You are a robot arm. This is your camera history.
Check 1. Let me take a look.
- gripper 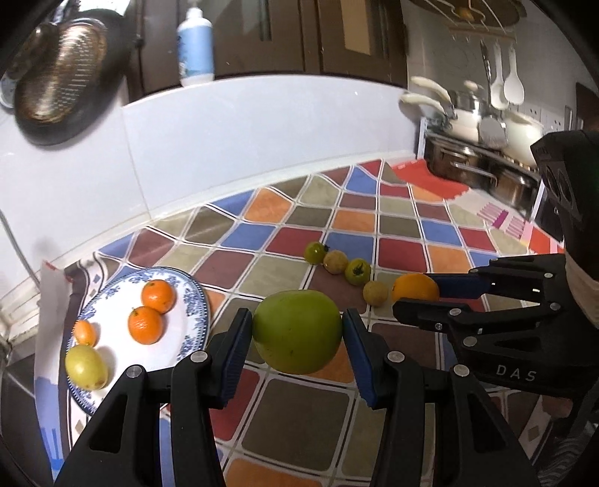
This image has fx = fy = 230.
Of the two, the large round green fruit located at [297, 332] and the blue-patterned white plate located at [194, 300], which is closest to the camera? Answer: the large round green fruit
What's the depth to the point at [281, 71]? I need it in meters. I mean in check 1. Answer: 0.365 m
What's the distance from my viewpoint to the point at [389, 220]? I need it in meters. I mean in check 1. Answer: 0.358 m
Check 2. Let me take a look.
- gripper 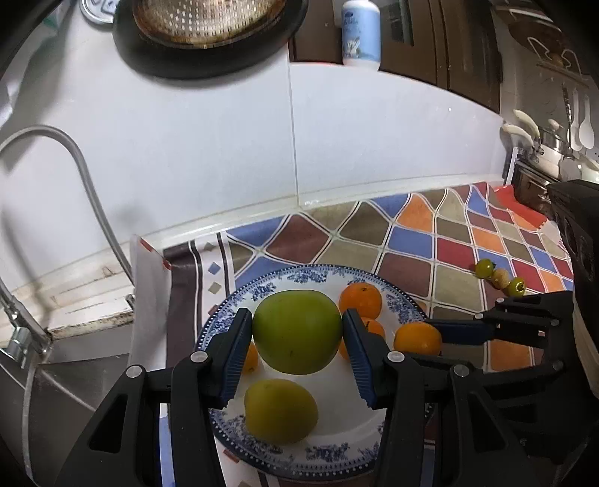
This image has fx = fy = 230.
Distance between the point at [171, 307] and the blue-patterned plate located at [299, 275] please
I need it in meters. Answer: 0.153 m
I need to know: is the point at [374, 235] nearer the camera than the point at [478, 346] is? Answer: no
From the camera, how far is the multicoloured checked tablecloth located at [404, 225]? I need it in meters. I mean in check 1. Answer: 0.346 m
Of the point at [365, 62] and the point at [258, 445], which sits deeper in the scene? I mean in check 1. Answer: the point at [365, 62]
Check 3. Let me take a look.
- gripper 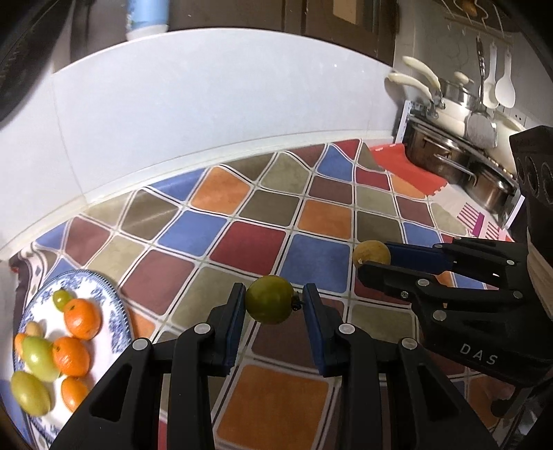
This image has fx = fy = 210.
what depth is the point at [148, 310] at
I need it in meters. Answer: 0.165 m
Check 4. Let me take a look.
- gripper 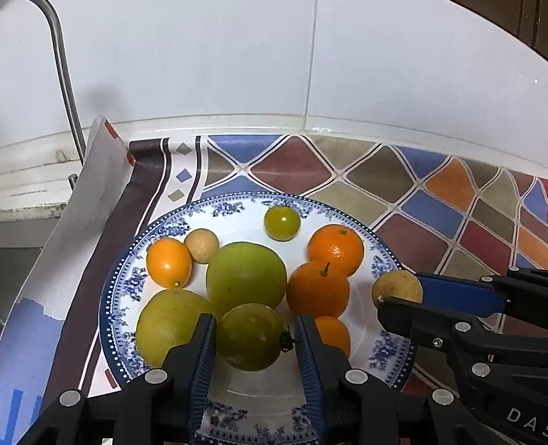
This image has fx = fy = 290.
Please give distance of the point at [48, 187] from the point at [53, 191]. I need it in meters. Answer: 0.015 m
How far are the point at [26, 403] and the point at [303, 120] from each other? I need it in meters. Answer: 0.374 m
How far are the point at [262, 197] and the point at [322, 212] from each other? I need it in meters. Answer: 0.056 m
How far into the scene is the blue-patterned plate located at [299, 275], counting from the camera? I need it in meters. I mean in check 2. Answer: 0.256 m
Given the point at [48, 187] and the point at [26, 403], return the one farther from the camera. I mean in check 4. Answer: the point at [48, 187]
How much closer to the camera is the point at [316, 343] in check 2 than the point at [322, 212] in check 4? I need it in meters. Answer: 0.159 m
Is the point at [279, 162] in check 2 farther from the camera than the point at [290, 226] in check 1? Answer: no
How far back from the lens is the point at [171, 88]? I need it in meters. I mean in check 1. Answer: 0.282 m
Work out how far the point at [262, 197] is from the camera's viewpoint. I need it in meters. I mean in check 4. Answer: 0.269 m
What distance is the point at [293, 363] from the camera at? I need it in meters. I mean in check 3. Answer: 0.142 m
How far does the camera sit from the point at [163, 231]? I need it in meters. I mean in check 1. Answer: 0.327 m
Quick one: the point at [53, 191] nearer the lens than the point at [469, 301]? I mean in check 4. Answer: no
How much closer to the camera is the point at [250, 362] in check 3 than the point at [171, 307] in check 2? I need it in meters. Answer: 0.093 m
